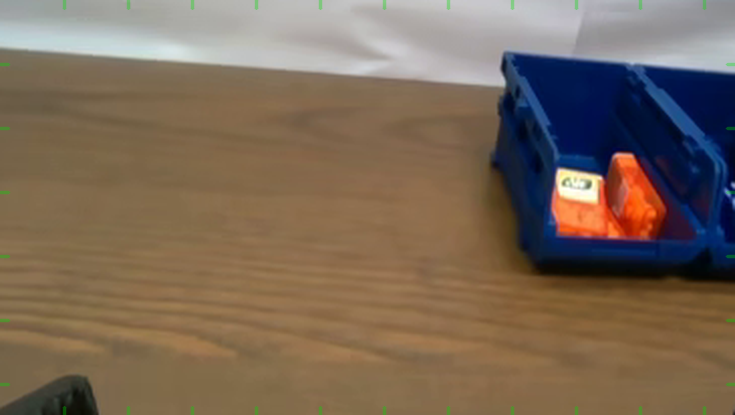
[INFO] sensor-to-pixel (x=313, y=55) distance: 58.9 cm
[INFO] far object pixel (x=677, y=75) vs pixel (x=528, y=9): pixel (x=528, y=9)
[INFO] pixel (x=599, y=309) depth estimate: 36.6 cm
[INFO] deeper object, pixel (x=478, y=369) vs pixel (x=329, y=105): pixel (x=329, y=105)
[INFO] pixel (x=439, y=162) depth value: 48.7 cm
